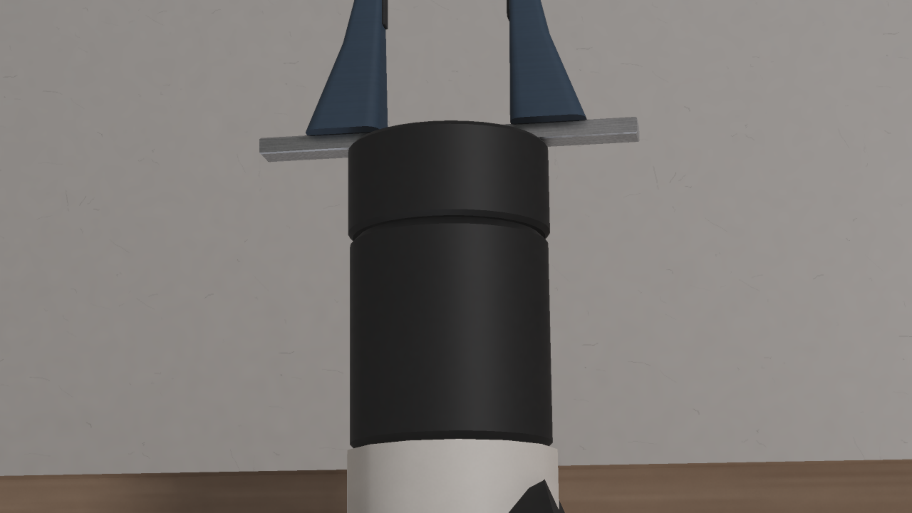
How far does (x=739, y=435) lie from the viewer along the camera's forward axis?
1.463 meters

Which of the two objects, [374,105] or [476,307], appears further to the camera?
[374,105]

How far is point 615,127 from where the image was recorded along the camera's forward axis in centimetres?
65.6

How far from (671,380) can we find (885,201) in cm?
21.9

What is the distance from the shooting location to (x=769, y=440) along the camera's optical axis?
4.786ft

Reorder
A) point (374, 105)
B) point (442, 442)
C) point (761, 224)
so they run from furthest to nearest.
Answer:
1. point (761, 224)
2. point (374, 105)
3. point (442, 442)

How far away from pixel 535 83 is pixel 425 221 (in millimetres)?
67

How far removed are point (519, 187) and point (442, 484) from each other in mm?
105

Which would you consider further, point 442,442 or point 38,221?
point 38,221

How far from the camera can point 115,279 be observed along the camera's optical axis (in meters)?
1.563

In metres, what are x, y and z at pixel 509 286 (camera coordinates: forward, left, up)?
(0.630, -0.018, -0.010)

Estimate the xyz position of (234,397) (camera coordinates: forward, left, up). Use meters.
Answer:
(1.527, 0.178, -0.113)

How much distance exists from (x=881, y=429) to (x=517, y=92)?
0.867 meters

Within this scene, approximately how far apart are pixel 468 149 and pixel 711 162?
0.901 m

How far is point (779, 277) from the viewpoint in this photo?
148.4cm

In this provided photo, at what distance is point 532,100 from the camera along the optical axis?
65.6cm

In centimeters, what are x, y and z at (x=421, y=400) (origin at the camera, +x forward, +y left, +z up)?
(61.7, 1.1, -4.7)

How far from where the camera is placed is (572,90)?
65.7 centimetres

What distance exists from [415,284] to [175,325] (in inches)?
37.30

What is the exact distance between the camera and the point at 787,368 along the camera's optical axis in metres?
1.468

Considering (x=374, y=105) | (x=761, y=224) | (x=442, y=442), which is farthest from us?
(x=761, y=224)

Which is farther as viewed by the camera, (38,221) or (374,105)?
(38,221)

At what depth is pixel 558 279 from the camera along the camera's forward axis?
1509 millimetres
